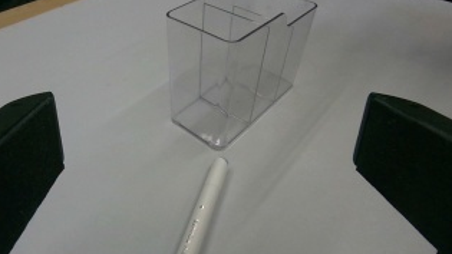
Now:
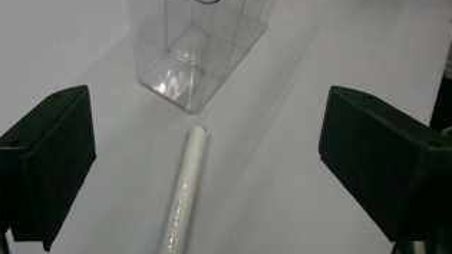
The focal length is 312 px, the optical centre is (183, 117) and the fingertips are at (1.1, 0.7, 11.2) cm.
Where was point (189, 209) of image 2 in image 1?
[205, 229]
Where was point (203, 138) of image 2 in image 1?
[224, 168]
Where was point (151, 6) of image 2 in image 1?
[189, 61]
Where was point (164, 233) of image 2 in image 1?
[178, 248]
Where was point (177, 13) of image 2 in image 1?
[210, 67]
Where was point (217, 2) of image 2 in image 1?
[238, 42]
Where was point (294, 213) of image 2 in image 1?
[312, 247]
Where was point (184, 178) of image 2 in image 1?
[203, 200]
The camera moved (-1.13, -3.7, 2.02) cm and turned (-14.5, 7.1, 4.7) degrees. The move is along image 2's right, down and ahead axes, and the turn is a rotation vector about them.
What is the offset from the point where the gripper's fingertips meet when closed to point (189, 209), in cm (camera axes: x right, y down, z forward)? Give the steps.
In image 1: (205, 229)
Lens distortion: small
With the camera's turn undone = (205, 229) rotated by (14.5, -7.1, -4.7) degrees = (171, 145)
Shift in y = 145 − 209 = -64 px
Pixels from centre = 145 − 117 = 28 px
Depth = (focal length × move down − pixels from centre × move ahead) ÷ shift = (312 × (-3.7) − 28 × 2.02) ÷ (-64) = (-1154.4 − 56.56) ÷ (-64) = -1210.96 ÷ (-64) = 18.9 cm
Right of the camera = (x − centre x) × depth ÷ focal length = (189 − 183) × 18.9 ÷ 312 = 0.4 cm
Down from the camera = (y − centre y) × depth ÷ focal length = (209 − 117) × 18.9 ÷ 312 = 5.6 cm
Offset = (right, down, depth) − fingertips = (0.4, 5.6, 18.9) − (1.1, 0.7, 11.2) = (-0.7, 4.9, 7.7) cm
Between the fingers? no
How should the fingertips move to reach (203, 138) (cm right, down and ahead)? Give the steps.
In image 1: (224, 168)
Lens distortion: small
With the camera's turn undone = (224, 168) rotated by (14.5, -7.1, -4.7) degrees = (186, 87)
Shift in y = 87 − 138 = -51 px
Pixels from centre = 87 − 117 = -30 px
Depth = (focal length × move down − pixels from centre × move ahead) ÷ shift = (312 × (-3.7) − (-30) × 2.02) ÷ (-51) = (-1154.4 − (-60.6)) ÷ (-51) = -1093.8 ÷ (-51) = 21.4 cm
Right of the camera = (x − centre x) × depth ÷ focal length = (203 − 183) × 21.4 ÷ 312 = 1.4 cm
Down from the camera = (y − centre y) × depth ÷ focal length = (138 − 117) × 21.4 ÷ 312 = 1.4 cm
Offset = (right, down, depth) − fingertips = (1.4, 1.4, 21.4) − (1.1, 0.7, 11.2) = (0.3, 0.7, 10.2) cm
Between the fingers? no
